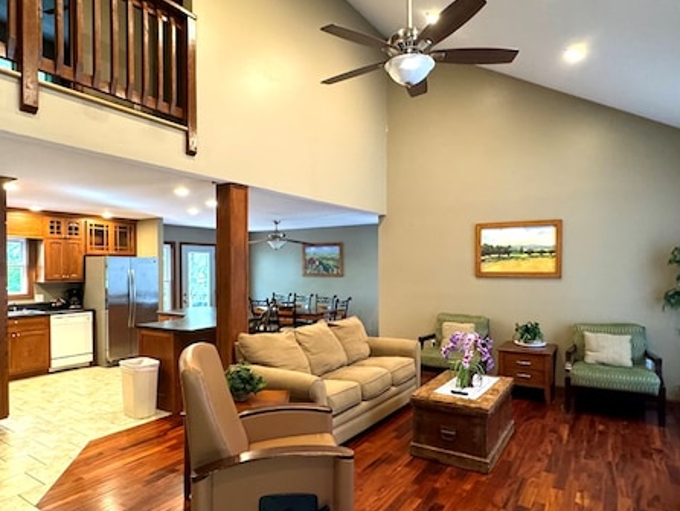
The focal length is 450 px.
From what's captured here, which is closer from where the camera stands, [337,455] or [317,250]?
[337,455]

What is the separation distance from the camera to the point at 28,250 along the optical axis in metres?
6.49

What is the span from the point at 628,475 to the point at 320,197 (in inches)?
147

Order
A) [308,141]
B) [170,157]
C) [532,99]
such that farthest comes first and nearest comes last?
[532,99] > [308,141] > [170,157]

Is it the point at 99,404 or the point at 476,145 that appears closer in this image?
the point at 99,404

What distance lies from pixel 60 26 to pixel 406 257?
5.10 meters

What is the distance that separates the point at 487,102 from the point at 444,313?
286cm

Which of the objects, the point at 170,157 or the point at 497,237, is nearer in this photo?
the point at 170,157

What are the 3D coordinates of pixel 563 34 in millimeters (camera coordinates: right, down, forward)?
(1898, -1890, 4155)

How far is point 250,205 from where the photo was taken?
5901 mm

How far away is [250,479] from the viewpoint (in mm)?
2101

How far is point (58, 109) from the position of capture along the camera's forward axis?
8.48 feet

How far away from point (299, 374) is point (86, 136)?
226cm

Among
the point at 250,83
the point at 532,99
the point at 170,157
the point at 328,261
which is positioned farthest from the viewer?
the point at 328,261

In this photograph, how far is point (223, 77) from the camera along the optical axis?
152 inches

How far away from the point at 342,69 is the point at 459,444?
4.35m

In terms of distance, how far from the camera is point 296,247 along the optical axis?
10276 mm

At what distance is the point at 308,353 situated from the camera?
4.37m

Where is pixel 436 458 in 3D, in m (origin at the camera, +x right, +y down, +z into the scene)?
(0.76, 1.62, 3.60)

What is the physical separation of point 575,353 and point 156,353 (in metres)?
4.83

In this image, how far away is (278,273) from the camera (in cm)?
1053

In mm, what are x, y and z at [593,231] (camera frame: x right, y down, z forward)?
(3000, -275, 5674)

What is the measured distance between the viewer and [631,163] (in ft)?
18.1
